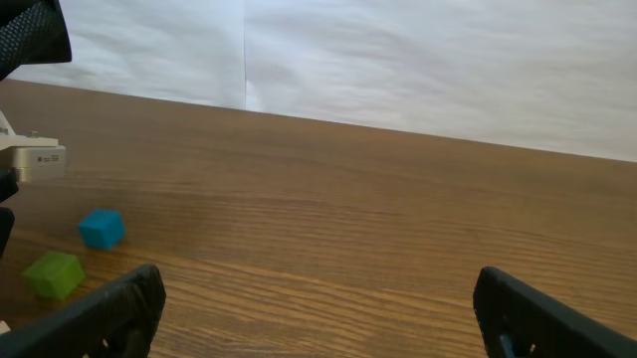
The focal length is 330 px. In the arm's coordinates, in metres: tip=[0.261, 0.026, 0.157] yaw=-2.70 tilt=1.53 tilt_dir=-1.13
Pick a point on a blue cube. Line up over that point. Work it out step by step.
Blue cube: at (101, 227)
Spot straight below the gripper: below the image
Error right in the image ≈ -0.202 m
Error up in the image ≈ 0.173 m
Image right, in the arm's axes = (cos(yaw), sin(yaw)) = (cos(-2.70), sin(-2.70)) = (-0.904, -0.427)
Image up, in the arm's axes = (-sin(yaw), cos(yaw)) = (0.427, -0.904)
Move = error right × image right + error up × image up = -0.202 × (-0.904, -0.427) + 0.173 × (0.427, -0.904) = (0.256, -0.070) m
Goal = tip + move = (0.261, 0.026) + (0.256, -0.070) = (0.517, -0.044) m
Length of the move = √(0.256² + (-0.070)²) = 0.265 m
Lined up already (within 0.02 m)? 0.265 ≥ 0.02, so no
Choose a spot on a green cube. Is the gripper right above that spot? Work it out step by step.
Green cube: at (54, 274)
Spot straight below the gripper: below the image
Error right in the image ≈ -0.201 m
Error up in the image ≈ 0.110 m
Image right, in the arm's axes = (cos(yaw), sin(yaw)) = (cos(-2.70), sin(-2.70)) = (-0.904, -0.427)
Image up, in the arm's axes = (-sin(yaw), cos(yaw)) = (0.427, -0.904)
Move = error right × image right + error up × image up = -0.201 × (-0.904, -0.427) + 0.110 × (0.427, -0.904) = (0.229, -0.014) m
Goal = tip + move = (0.261, 0.026) + (0.229, -0.014) = (0.490, 0.012) m
Length of the move = √(0.229² + (-0.014)²) = 0.229 m
Lined up (within 0.02 m)? 0.229 ≥ 0.02, so no
